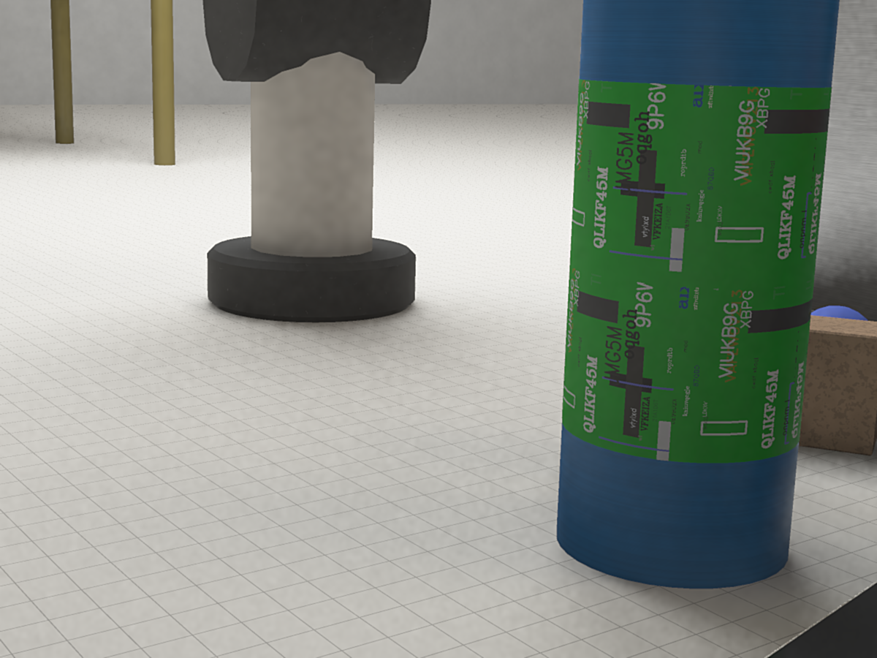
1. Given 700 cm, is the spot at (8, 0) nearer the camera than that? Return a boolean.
True
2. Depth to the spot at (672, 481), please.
38 cm
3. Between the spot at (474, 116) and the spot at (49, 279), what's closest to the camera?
The spot at (49, 279)
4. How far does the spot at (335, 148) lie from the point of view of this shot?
75 cm
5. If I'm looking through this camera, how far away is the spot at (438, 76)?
380 cm
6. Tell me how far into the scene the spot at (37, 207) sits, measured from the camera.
122 cm
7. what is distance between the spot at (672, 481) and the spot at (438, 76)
351 cm
